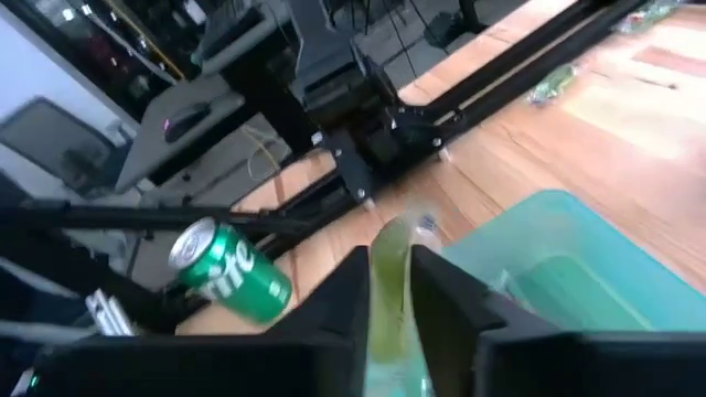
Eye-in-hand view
Give the depth of the small pale-green wrapped candy at pixel (392,277) relative to the camera. A rough figure will do.
Answer: 12 centimeters.
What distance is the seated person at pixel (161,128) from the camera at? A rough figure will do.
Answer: Not in the image.
